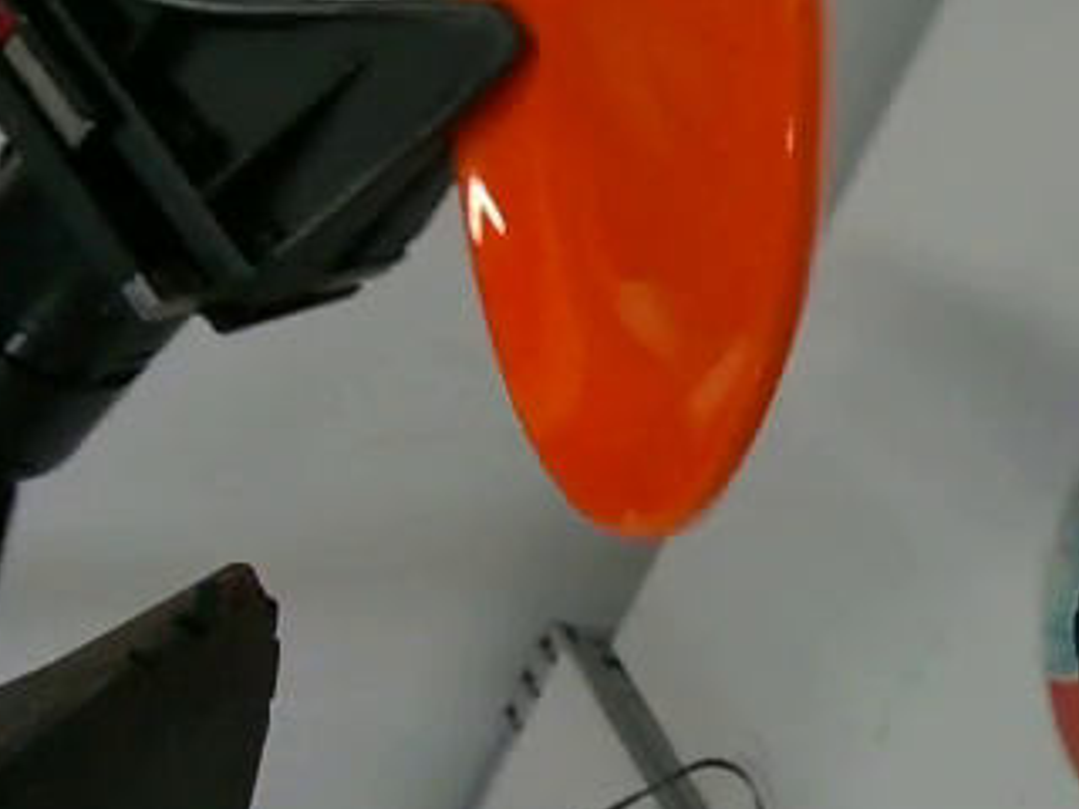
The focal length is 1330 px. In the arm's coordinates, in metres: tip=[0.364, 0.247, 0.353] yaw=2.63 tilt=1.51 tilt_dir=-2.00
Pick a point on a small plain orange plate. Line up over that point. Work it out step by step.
Small plain orange plate: at (642, 180)
Spot straight below the gripper: right of the picture
Offset right in the picture: about -0.038 m
Offset up in the picture: about 0.106 m
Picture right, in the arm's axes = (cos(yaw), sin(yaw)) = (cos(2.63), sin(2.63)) = (-0.872, 0.490)
Picture up, in the arm's axes = (-sin(yaw), cos(yaw)) = (-0.490, -0.872)
Move = offset right * picture right + offset up * picture up = -0.038 * (-0.872, 0.490) + 0.106 * (-0.490, -0.872) = (-0.019, -0.111) m
Target = tip + move = (0.364, 0.247) + (-0.019, -0.111) = (0.345, 0.136) m
Distance to move = sqrt((-0.019)^2 + (-0.111)^2) = 0.113 m
Lined up before the move (within 0.02 m)? 0.113 >= 0.02, so no
